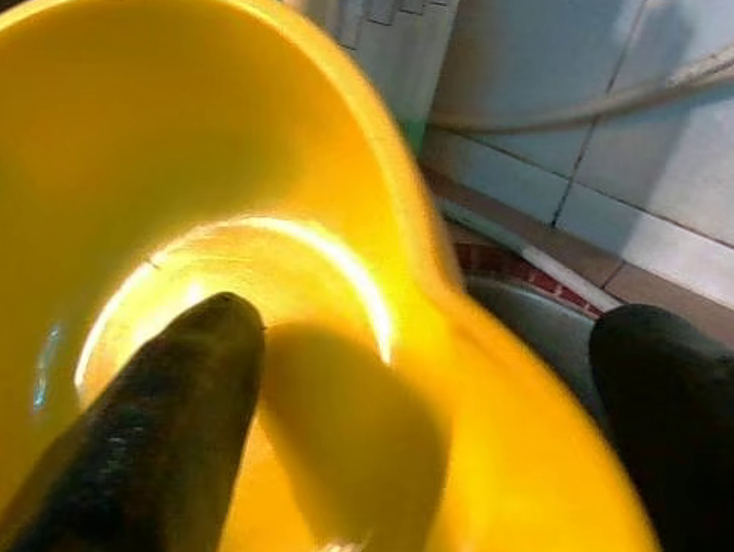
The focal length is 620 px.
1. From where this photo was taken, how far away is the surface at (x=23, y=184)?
The surface at (x=23, y=184) is at a depth of 12.3 cm.
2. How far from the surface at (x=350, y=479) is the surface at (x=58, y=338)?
The vector from the surface at (x=58, y=338) to the surface at (x=350, y=479) has a length of 7.4 cm.
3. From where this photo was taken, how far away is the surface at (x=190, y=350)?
From the lens, the surface at (x=190, y=350) is about 7.8 cm away.
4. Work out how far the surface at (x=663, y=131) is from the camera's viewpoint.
The surface at (x=663, y=131) sits 38.6 cm from the camera.
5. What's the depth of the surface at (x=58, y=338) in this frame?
The z-distance from the camera to the surface at (x=58, y=338) is 13.3 cm.
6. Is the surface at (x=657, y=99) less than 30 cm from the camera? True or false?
false
